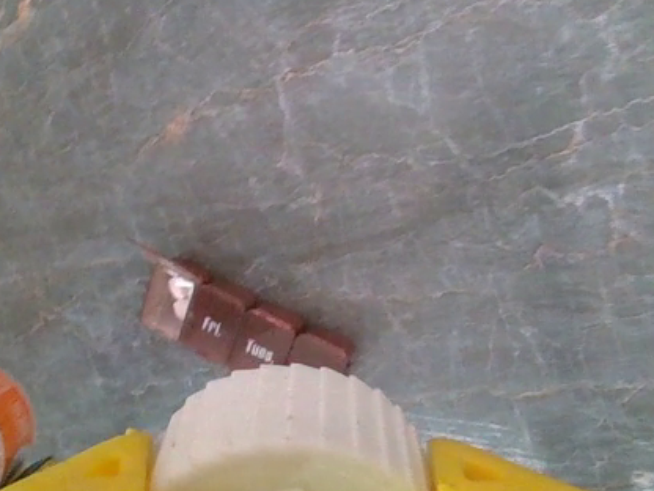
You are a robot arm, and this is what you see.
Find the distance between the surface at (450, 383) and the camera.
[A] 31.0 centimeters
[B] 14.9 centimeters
[A] 31.0 centimeters
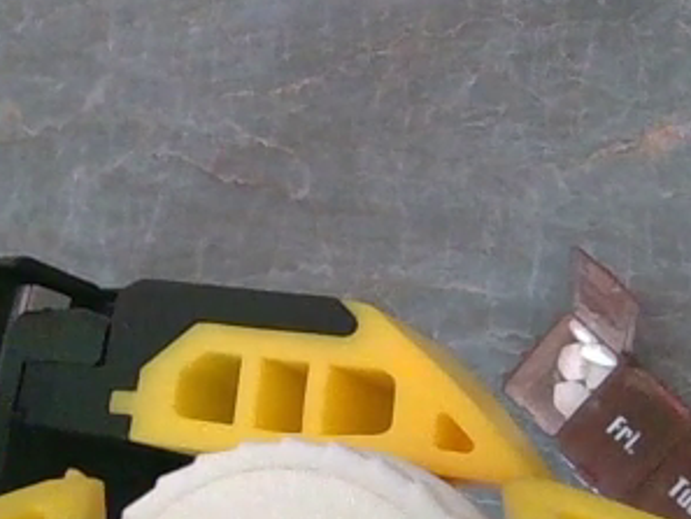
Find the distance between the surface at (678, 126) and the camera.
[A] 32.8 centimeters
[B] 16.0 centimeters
[A] 32.8 centimeters
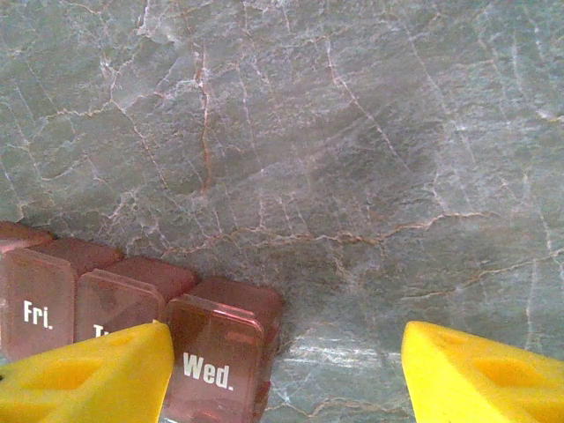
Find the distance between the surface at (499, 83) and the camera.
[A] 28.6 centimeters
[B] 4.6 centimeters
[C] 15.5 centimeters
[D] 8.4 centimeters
[D] 8.4 centimeters
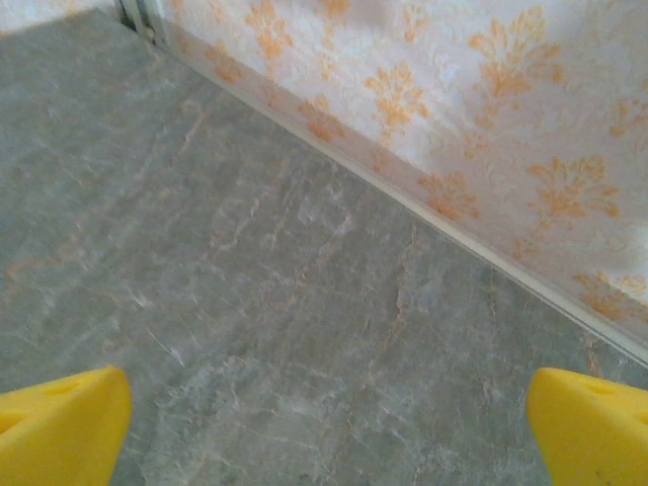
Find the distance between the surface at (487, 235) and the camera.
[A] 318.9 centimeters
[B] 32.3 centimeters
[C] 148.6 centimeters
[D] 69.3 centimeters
[B] 32.3 centimeters
